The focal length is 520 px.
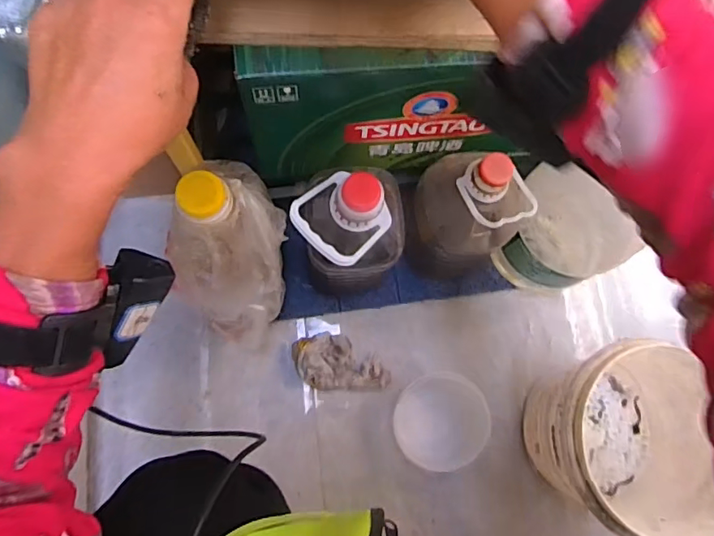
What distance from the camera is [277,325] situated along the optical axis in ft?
2.446

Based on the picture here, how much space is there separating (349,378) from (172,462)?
1.037 ft

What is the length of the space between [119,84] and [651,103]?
22.5 centimetres

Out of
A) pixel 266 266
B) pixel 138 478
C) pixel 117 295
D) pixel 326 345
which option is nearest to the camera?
pixel 117 295

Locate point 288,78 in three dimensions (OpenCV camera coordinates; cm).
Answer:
(-6.1, -17.0, 45.4)

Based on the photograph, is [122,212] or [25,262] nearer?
[25,262]

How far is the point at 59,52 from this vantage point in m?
0.235

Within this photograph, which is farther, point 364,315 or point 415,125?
point 364,315

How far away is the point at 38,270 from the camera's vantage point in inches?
9.62

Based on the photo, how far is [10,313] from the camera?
0.789 ft

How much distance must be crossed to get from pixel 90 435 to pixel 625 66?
2.462ft

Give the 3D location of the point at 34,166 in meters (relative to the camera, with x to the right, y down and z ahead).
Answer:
(-0.146, -0.046, 0.234)

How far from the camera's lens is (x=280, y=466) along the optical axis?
0.718 metres

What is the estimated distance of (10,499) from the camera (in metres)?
0.258

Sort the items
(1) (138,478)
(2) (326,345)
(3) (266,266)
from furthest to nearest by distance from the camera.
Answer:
(2) (326,345), (3) (266,266), (1) (138,478)

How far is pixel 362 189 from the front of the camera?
0.515 m

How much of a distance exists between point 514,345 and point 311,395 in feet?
0.999

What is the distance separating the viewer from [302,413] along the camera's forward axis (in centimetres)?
73.0

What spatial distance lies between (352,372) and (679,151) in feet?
1.870

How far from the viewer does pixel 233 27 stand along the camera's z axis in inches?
17.03

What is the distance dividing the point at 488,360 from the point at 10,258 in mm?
637

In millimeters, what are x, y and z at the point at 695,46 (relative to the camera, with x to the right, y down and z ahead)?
(123, -80, 182)

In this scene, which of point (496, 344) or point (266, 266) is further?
point (496, 344)
